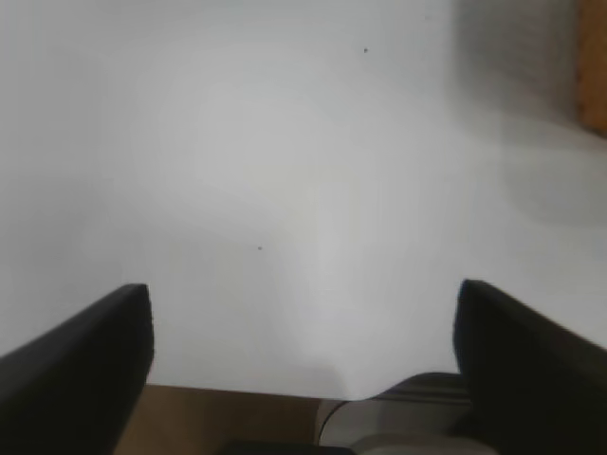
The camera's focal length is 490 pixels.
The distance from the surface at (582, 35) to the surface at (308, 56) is 203 millimetres.
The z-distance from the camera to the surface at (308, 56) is 371 millimetres.
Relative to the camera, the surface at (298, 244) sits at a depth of 355 millimetres.
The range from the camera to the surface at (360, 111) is 367 millimetres.
